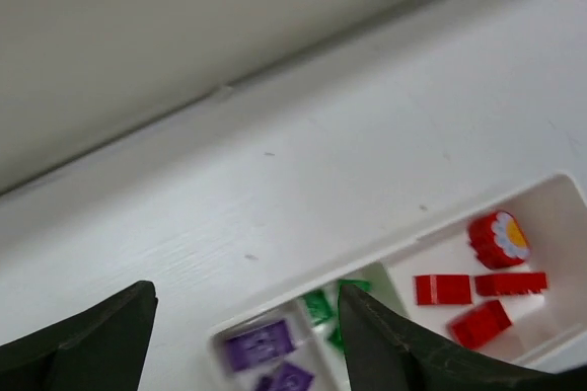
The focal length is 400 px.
Question: Would you say the red lego near (434, 289) is left or right of the gripper?
Answer: right

Question: Along the gripper's pointing direction, would the red lego near (434, 289) lie beyond a 10 in advance? True or false?
Answer: false

